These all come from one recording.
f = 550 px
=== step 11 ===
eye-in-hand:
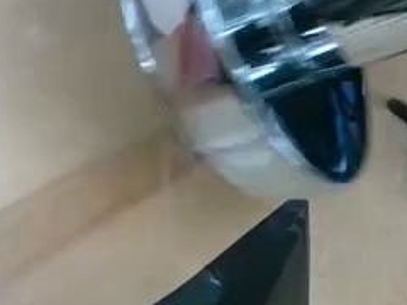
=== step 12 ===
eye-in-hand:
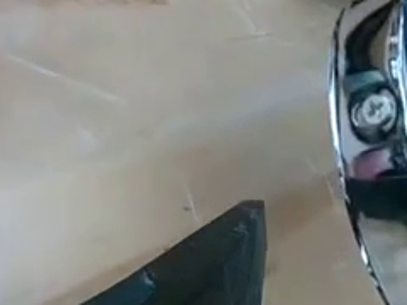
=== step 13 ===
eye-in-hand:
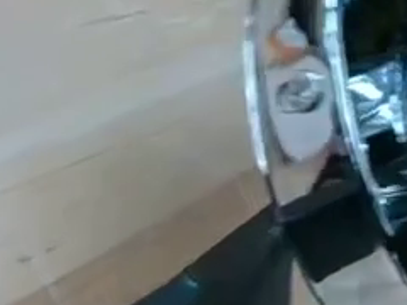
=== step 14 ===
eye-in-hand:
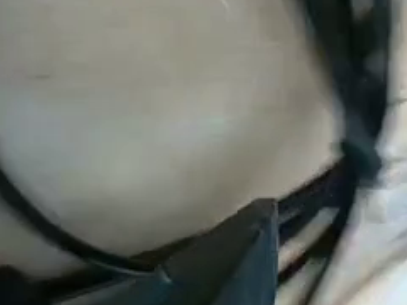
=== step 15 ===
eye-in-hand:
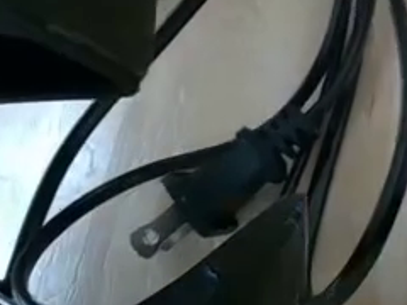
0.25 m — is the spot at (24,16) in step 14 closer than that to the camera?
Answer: yes
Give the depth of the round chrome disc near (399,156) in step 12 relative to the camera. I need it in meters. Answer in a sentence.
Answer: Looking through the camera, the round chrome disc near (399,156) in step 12 is about 0.113 m away.
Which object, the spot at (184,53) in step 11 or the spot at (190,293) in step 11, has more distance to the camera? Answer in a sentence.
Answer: As for the spot at (184,53) in step 11 and the spot at (190,293) in step 11, the farther away is the spot at (184,53) in step 11.
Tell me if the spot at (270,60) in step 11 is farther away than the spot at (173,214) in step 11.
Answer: no
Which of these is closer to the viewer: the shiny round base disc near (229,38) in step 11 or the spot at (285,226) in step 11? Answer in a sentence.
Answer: Weighing the shiny round base disc near (229,38) in step 11 against the spot at (285,226) in step 11 for camera distance, the nearer is the spot at (285,226) in step 11.
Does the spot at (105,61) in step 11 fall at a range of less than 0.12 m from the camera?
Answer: no
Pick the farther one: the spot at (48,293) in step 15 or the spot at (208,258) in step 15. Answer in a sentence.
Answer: Of the spot at (48,293) in step 15 and the spot at (208,258) in step 15, the more distant from the viewpoint is the spot at (48,293) in step 15.
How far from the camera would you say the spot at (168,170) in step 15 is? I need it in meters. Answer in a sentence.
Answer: From where the picture was taken, the spot at (168,170) in step 15 is about 0.167 m away.
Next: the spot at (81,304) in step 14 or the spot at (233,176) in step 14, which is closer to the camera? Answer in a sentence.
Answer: Between the spot at (81,304) in step 14 and the spot at (233,176) in step 14, the one closer to the camera is the spot at (81,304) in step 14.
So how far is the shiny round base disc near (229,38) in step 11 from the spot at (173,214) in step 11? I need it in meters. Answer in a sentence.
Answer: The shiny round base disc near (229,38) in step 11 and the spot at (173,214) in step 11 are 0.062 m apart.
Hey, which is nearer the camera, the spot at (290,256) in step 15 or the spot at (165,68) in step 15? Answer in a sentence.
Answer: The spot at (290,256) in step 15 and the spot at (165,68) in step 15 differ in depth, and the closer of them is the spot at (290,256) in step 15.
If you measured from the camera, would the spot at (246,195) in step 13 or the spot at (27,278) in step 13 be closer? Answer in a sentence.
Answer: In the comparison between the spot at (246,195) in step 13 and the spot at (27,278) in step 13, the closer to the camera is the spot at (27,278) in step 13.
